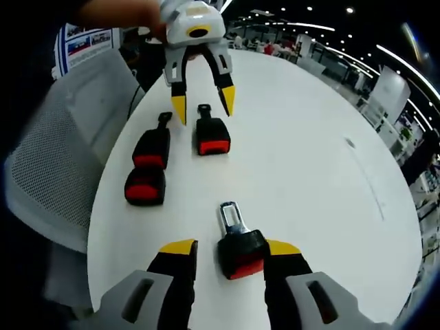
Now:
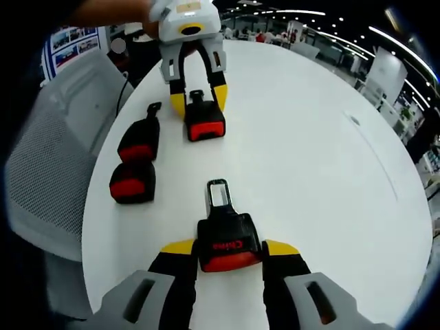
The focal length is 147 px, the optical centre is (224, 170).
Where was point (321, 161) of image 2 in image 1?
[314, 180]
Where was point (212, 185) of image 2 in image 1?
moved
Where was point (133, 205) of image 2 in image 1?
[143, 208]
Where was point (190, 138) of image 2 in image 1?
[199, 152]
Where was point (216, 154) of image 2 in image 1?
[221, 168]
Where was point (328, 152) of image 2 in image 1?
[322, 172]
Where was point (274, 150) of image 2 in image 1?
[273, 168]
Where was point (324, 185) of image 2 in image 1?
[315, 203]
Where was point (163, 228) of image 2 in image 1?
[171, 231]
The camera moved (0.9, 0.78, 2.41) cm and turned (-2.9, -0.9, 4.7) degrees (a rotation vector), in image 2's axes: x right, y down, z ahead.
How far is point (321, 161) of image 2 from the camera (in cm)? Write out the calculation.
In image 1: (314, 180)
Lens distortion: too large to triangulate
Depth by eye ~ 19.1 cm
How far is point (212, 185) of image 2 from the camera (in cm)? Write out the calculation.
In image 1: it moved, so can't triangulate
Depth by eye ~ 15.8 cm
